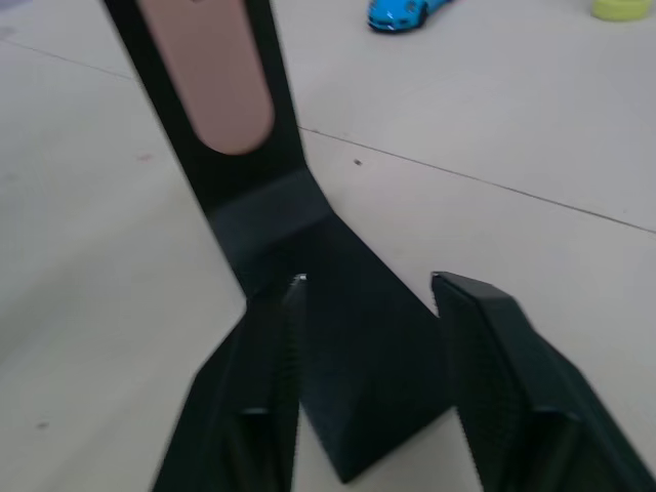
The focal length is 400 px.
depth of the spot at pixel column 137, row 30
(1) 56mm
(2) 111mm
(2)

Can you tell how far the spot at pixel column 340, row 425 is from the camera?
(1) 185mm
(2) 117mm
(2)

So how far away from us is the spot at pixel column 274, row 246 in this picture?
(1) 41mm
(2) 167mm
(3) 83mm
(2)

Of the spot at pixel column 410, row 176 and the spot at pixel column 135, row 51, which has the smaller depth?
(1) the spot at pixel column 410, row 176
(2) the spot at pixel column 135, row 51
(2)

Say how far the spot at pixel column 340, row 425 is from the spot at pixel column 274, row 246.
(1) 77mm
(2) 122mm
(1)

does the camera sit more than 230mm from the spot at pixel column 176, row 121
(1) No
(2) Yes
(1)

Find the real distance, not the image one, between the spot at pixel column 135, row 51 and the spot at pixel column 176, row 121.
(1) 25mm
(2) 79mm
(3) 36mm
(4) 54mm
(1)

